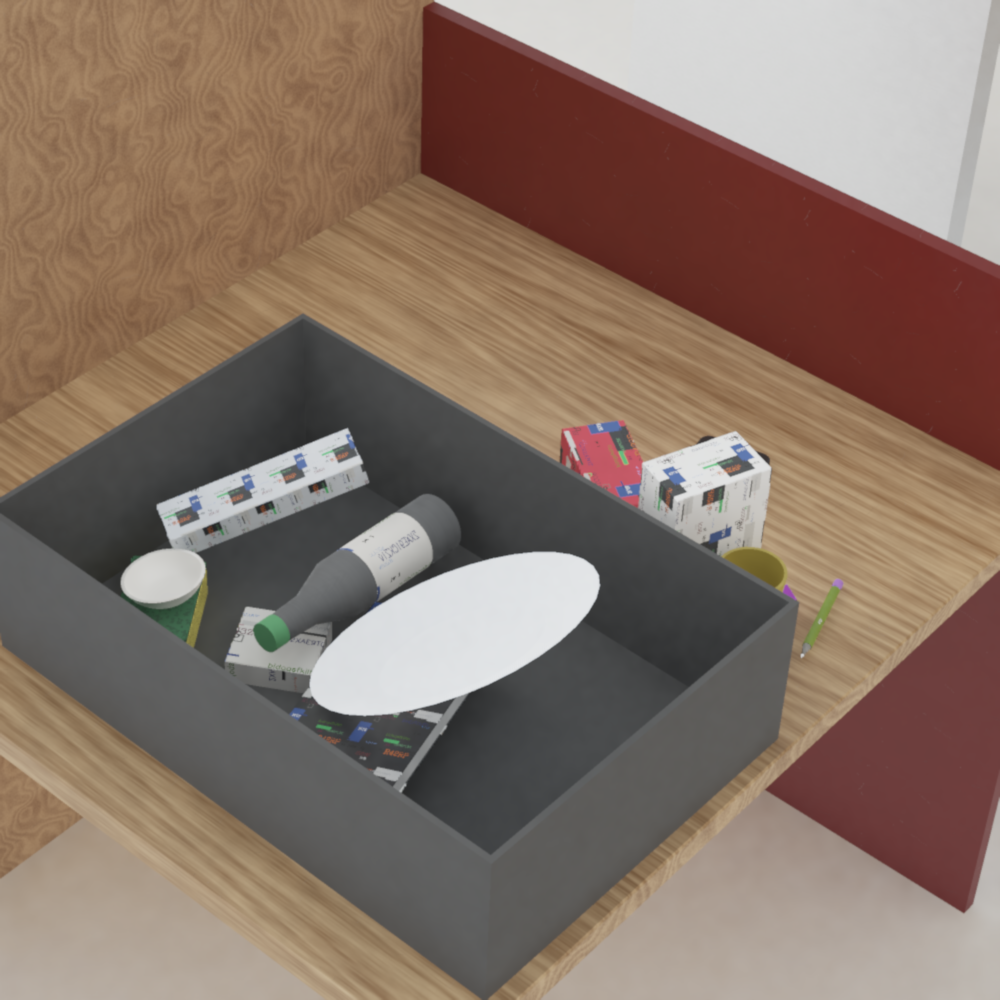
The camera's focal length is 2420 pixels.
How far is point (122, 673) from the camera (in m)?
2.11
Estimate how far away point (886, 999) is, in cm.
277.6
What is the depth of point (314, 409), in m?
2.43
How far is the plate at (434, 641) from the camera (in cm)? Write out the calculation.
Real span: about 25.8 cm
Edges: (312, 693), (597, 574)
Span in pixels = sqrt((597 - 312)^2 + (693 - 574)^2) = 309 px
Depth = focal length * real span / span in pixels = 2420 * 25.8 / 309 = 202.1 cm
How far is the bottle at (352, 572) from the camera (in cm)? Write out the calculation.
Real span: about 5.9 cm
Edges: (337, 550), (373, 603)
Span in pixels = sqrt((373 - 337)^2 + (603 - 550)^2) = 64 px
Depth = focal length * real span / span in pixels = 2420 * 5.9 / 64 = 223.1 cm
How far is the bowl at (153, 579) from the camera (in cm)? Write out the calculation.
Real span: about 7.4 cm
Edges: (122, 579), (202, 579)
Span in pixels = 202 - 122 = 80 px
Depth = focal length * real span / span in pixels = 2420 * 7.4 / 80 = 223.8 cm
